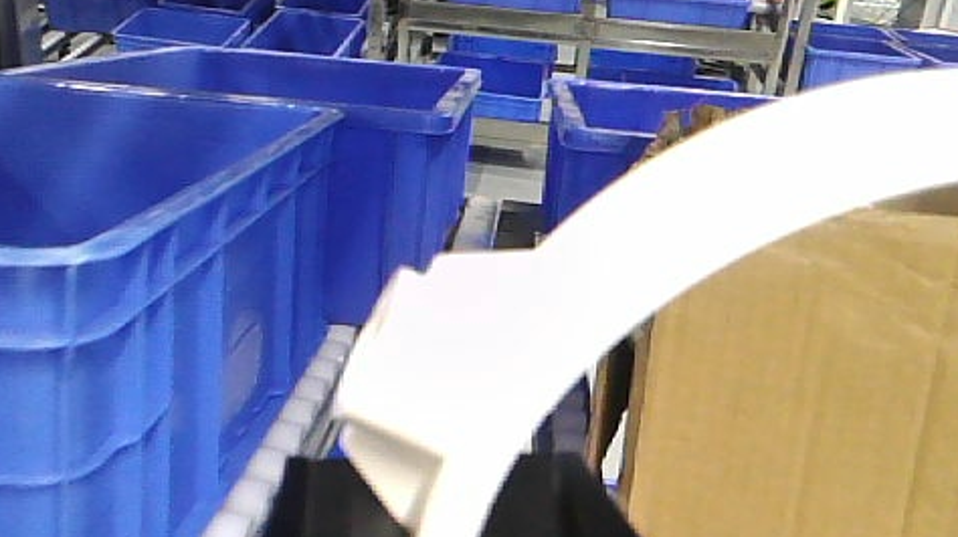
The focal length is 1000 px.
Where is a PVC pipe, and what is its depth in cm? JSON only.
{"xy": [676, 208], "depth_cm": 10.4}
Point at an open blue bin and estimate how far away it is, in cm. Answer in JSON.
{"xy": [49, 392], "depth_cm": 31.3}
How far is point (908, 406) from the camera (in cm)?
38.1
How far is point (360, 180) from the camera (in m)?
0.728
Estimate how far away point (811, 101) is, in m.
0.109
